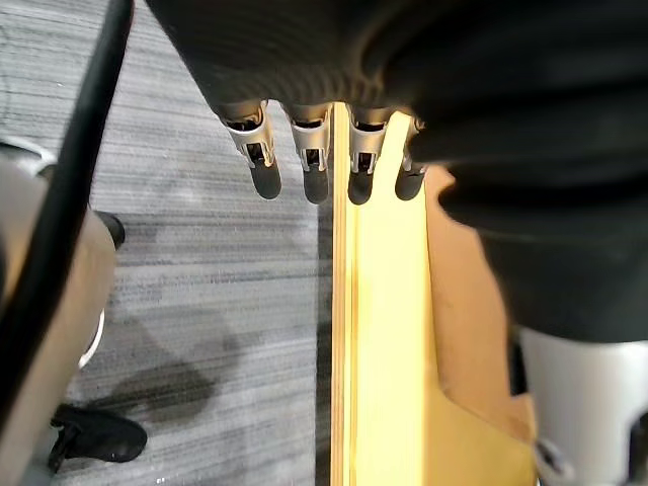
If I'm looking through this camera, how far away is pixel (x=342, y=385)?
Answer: 50 centimetres
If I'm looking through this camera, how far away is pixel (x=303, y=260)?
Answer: 65 centimetres
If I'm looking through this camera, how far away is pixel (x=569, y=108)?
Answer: 5 centimetres
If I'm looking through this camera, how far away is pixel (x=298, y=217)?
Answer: 64 centimetres
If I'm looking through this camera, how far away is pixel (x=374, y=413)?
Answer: 48 centimetres
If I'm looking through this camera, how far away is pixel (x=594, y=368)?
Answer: 7 centimetres
